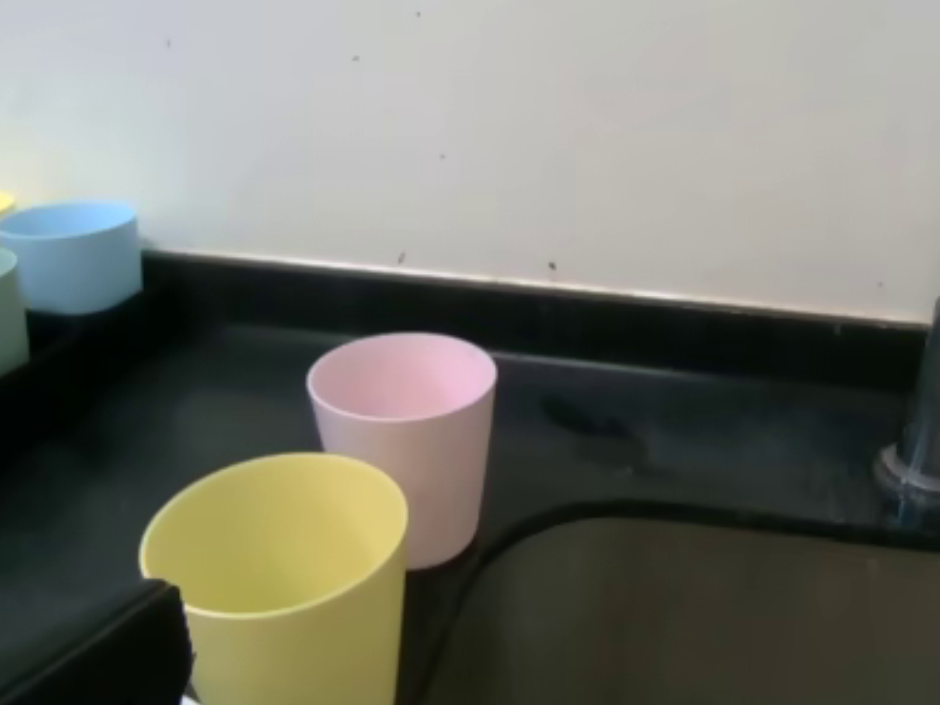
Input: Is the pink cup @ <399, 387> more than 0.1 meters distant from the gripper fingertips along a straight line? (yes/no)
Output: yes
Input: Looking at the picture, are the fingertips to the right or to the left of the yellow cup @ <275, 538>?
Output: right
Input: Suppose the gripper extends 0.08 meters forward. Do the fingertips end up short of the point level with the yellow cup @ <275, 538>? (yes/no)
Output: yes
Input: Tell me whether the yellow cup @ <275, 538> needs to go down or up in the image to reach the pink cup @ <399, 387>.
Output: up
